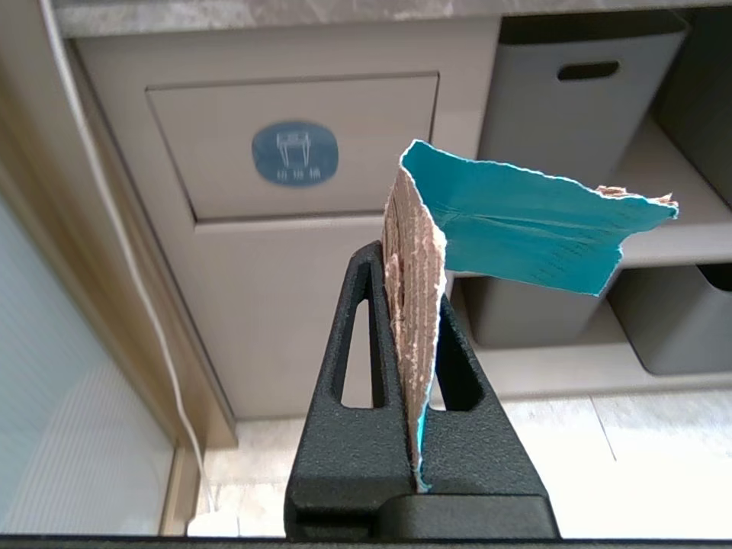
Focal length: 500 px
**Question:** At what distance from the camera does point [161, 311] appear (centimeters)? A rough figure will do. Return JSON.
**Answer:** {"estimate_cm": 70}

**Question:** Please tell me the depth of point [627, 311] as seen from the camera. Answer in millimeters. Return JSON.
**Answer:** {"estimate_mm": 1166}

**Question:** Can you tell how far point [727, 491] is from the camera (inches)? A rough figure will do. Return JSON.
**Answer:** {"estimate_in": 39}

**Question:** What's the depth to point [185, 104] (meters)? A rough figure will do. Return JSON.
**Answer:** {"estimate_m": 0.53}

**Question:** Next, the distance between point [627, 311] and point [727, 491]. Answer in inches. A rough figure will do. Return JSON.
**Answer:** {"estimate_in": 15}

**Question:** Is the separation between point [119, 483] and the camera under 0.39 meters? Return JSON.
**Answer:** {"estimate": false}

